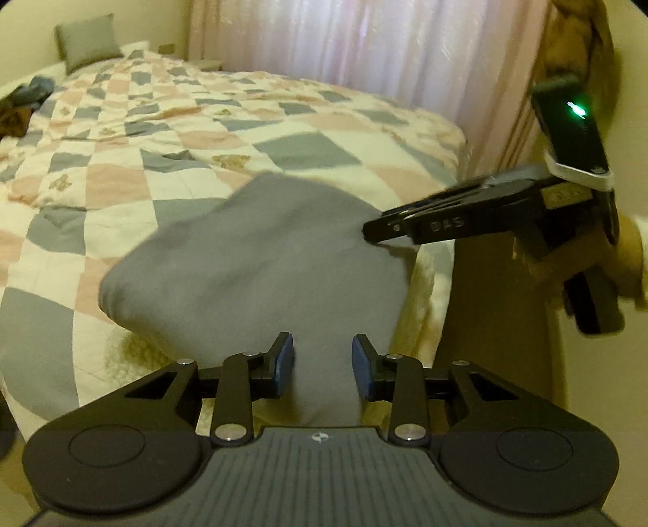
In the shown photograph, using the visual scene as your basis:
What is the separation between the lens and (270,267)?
204 millimetres

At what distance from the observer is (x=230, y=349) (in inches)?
6.14

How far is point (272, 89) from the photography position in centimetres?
105.3

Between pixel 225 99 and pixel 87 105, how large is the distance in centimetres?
61.4

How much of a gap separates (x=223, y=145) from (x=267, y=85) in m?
0.704

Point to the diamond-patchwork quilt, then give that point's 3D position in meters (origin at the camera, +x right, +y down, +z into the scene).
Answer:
(170, 134), at (-0.375, -0.346, 0.627)

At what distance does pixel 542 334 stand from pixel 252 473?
1.597 m

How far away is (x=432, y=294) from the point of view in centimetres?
35.2

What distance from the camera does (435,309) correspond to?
341mm

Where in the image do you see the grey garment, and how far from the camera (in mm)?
[259,251], 216 mm

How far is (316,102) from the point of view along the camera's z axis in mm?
993

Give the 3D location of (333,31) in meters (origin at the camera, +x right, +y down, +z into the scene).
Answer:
(0.074, -1.542, 1.467)

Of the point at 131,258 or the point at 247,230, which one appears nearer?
the point at 131,258

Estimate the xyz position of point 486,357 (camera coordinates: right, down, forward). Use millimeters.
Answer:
(663, 335, 1059)

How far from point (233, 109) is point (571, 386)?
1617 millimetres

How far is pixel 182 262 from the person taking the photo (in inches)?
7.80

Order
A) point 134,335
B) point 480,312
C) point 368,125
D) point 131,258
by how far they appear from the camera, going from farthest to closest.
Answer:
point 480,312 > point 368,125 > point 134,335 > point 131,258

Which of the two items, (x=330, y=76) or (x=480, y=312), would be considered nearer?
(x=480, y=312)

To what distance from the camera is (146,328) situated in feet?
0.552
